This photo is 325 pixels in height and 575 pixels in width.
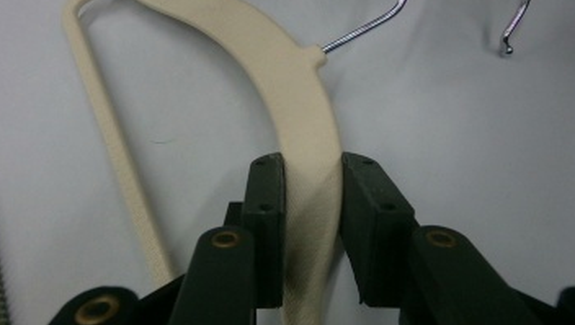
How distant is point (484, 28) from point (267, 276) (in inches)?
5.18

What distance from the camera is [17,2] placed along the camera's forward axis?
0.484 ft

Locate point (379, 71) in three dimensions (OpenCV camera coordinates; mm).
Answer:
(35, -34, 133)

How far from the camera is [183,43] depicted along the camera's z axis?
0.454 feet

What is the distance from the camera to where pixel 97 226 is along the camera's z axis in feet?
0.371

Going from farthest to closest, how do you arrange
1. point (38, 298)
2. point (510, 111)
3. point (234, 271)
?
point (510, 111) > point (38, 298) > point (234, 271)

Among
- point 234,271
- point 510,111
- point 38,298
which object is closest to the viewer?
point 234,271

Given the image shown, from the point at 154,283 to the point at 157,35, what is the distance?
95 millimetres

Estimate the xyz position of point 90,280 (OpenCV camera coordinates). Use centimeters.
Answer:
(-6.0, 3.6, 10.7)

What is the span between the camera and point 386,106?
0.418ft

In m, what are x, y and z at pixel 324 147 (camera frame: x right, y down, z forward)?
(0.010, -0.004, 0.094)

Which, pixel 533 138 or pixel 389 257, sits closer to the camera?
pixel 389 257

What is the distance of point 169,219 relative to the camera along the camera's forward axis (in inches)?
4.46

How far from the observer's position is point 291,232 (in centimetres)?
8.8

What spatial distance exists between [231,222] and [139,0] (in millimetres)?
107

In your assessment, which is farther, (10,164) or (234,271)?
(10,164)

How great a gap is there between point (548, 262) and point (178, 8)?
14.5cm

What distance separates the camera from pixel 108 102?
0.128 metres

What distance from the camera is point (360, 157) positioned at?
3.71 inches

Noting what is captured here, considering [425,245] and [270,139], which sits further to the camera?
[270,139]

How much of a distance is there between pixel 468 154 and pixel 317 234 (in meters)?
0.067

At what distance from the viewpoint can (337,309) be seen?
9.0 cm

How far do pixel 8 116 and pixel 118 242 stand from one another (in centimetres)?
6.7
